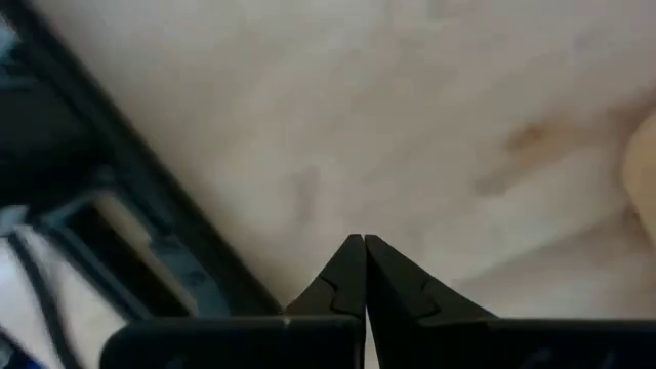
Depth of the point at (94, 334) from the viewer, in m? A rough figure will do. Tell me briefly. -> From where the picture was taken, the point at (94, 334) is about 0.21 m away.
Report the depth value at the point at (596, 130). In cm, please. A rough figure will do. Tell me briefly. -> The point at (596, 130) lies at roughly 14 cm from the camera.
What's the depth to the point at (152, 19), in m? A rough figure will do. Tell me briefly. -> The point at (152, 19) sits 0.14 m from the camera.
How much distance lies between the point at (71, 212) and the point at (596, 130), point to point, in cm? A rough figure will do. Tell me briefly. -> The 3D distance between the point at (71, 212) and the point at (596, 130) comes to 25 cm.
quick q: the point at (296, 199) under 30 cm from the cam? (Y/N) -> Y
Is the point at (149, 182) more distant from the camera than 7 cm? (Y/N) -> Y
